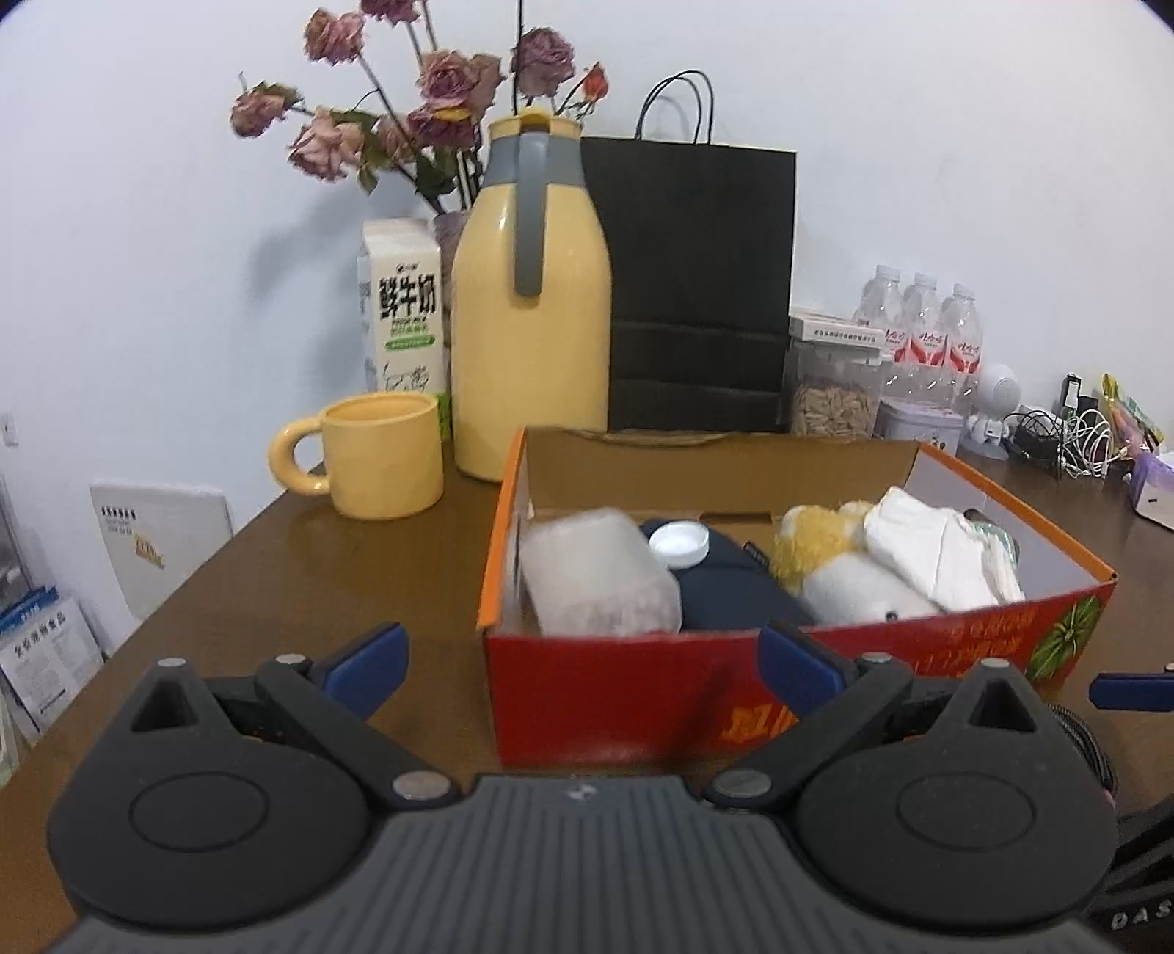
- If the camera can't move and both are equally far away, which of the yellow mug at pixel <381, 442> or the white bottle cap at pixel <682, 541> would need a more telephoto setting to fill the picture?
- the white bottle cap
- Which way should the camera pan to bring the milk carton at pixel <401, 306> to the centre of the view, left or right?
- left
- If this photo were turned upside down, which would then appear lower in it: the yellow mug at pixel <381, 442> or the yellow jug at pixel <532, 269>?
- the yellow jug
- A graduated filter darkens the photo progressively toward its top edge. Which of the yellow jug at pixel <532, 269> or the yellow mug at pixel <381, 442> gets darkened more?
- the yellow jug
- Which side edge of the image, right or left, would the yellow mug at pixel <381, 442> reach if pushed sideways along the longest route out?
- right
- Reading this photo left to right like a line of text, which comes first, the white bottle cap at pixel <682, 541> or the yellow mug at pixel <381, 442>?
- the yellow mug
